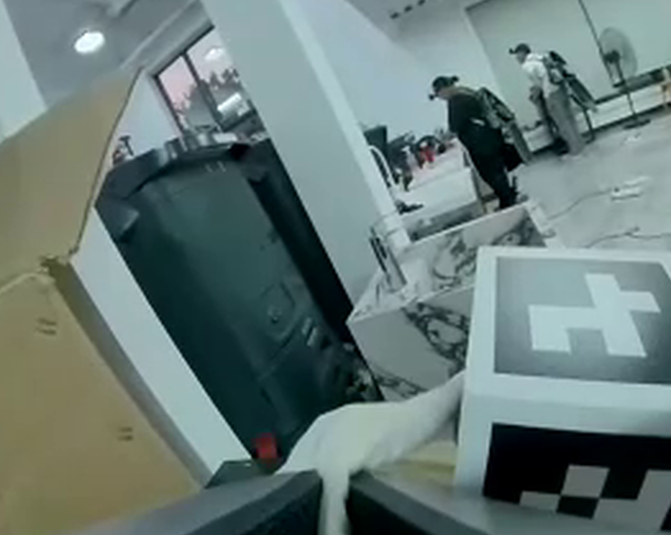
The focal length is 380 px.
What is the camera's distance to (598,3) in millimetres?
4389

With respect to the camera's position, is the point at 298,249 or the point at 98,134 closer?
the point at 98,134

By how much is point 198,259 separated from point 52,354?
23.74 inches

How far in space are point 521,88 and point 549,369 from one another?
6308 millimetres

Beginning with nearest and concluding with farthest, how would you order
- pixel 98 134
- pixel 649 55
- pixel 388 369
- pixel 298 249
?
pixel 98 134
pixel 388 369
pixel 298 249
pixel 649 55

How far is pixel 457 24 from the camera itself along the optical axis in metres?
4.951

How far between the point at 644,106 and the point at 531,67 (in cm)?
190.8

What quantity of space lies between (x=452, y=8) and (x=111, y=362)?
6.154 meters

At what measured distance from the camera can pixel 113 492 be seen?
0.928 ft

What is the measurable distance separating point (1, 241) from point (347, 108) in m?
1.149

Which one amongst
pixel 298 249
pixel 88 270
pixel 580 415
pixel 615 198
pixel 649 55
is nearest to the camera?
pixel 580 415

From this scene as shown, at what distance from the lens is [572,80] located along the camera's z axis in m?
4.554

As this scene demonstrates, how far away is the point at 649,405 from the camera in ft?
0.196

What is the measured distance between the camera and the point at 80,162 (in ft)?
1.115

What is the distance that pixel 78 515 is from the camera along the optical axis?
246 mm

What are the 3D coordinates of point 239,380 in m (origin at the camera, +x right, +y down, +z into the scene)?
(-0.228, 0.267, 0.877)

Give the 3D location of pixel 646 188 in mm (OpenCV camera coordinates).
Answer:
(2530, -668, 2640)

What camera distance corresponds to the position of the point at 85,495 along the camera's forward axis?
0.258 metres

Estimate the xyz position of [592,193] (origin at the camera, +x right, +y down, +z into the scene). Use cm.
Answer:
(226.8, -67.2, 303.5)

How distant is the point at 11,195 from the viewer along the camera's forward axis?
385 mm

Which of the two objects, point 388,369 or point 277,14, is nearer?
point 388,369

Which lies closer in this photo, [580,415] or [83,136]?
[580,415]

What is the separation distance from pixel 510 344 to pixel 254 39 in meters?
1.342
